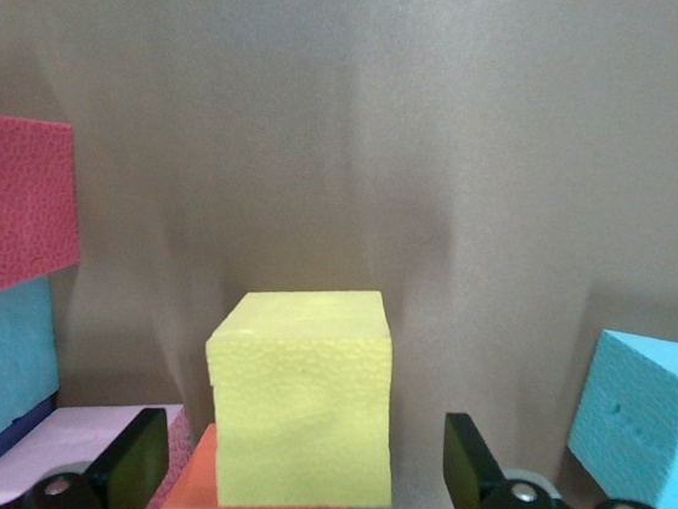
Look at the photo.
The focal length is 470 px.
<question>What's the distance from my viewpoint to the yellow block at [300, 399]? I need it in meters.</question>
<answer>Approximately 0.149 m</answer>
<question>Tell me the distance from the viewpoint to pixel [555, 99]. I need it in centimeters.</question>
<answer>Approximately 19.2 cm</answer>
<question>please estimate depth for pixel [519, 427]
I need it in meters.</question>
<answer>Approximately 0.216 m</answer>
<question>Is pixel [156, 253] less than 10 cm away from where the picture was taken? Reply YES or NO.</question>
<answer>NO</answer>
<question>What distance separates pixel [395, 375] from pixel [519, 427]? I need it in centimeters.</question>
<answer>Approximately 6.3 cm</answer>
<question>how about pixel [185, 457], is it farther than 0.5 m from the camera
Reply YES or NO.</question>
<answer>NO</answer>
